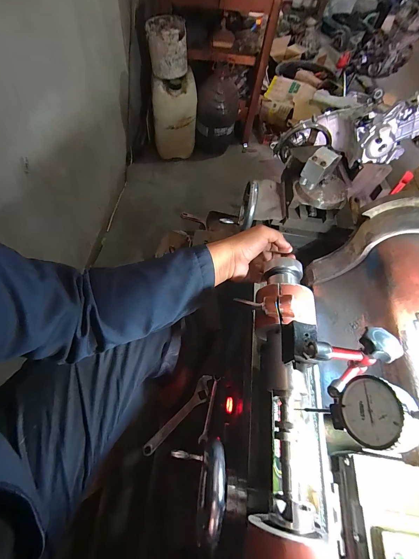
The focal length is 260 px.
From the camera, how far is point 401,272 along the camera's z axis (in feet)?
1.33

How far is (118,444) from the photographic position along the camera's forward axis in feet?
2.59

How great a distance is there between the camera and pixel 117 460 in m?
0.77

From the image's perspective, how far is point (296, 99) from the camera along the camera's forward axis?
1.82 m

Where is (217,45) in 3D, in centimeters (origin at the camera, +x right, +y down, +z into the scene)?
(3.6, -132.5, 142.4)

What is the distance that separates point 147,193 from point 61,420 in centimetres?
146.5

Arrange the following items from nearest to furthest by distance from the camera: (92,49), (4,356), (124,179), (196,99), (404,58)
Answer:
1. (4,356)
2. (92,49)
3. (196,99)
4. (124,179)
5. (404,58)

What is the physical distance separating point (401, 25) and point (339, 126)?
27.68 inches

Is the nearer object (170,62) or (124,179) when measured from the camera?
(170,62)

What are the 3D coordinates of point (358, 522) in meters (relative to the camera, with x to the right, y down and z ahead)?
(0.193, 0.318, 0.377)

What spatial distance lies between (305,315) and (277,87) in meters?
2.04

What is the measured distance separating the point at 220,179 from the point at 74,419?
1.61m

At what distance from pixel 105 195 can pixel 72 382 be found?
1.50m

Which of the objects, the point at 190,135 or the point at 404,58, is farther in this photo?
the point at 404,58

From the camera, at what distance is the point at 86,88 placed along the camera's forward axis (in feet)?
3.40

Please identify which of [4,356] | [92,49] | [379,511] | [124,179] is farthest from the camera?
[124,179]

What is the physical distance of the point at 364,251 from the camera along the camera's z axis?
0.48 metres

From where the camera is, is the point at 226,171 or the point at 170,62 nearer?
the point at 170,62

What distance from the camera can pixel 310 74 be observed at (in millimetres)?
2024

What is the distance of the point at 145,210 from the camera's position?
5.474ft

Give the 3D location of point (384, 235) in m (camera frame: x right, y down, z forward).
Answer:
(0.277, -0.073, 0.441)

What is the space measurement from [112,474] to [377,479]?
681mm

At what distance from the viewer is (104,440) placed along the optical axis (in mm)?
396
